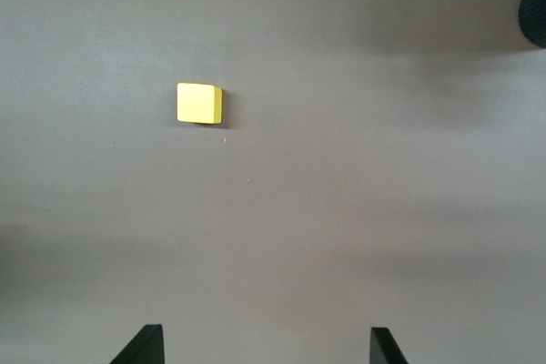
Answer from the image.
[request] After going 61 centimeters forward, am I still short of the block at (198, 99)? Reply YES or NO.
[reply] NO
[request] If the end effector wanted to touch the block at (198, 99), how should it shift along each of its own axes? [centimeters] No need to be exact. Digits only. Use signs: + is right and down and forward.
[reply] (-11, -17, 32)
